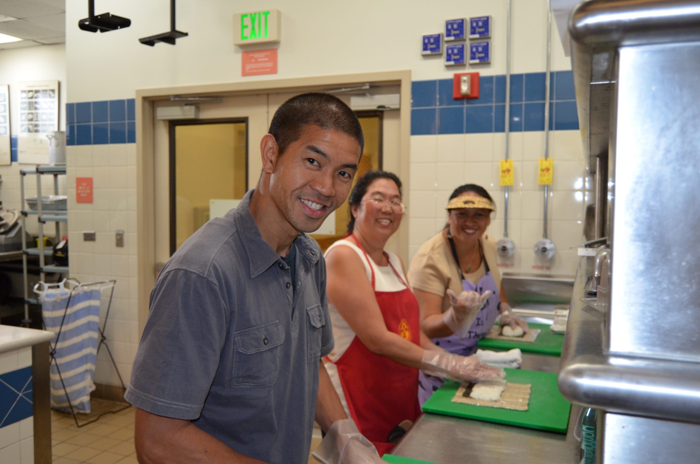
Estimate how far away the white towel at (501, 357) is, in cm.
199.1
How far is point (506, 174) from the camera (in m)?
3.033
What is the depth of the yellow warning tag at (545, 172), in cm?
297.1
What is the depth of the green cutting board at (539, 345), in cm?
234.6
